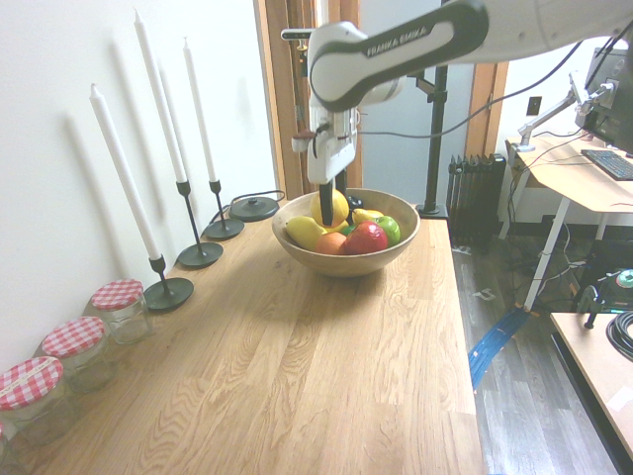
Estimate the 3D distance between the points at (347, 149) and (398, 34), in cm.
30.4
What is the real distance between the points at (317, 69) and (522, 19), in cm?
26.3
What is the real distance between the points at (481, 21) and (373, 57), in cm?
13.5
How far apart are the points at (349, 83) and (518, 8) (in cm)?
21.7
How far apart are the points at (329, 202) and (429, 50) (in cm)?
33.7
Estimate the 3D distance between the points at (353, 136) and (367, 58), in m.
0.286
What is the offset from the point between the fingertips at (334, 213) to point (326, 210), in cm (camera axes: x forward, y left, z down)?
-4.7, 1.8, -0.3
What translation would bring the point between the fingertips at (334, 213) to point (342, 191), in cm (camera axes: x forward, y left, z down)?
0.9, -1.7, -4.7
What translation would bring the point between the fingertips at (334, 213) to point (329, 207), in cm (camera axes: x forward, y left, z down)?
-5.3, 1.2, -0.8
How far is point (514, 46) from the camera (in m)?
0.471
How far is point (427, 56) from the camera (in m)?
0.490
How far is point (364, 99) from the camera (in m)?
0.580
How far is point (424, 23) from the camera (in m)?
0.479
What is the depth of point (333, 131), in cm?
70.4
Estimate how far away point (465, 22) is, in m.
0.458
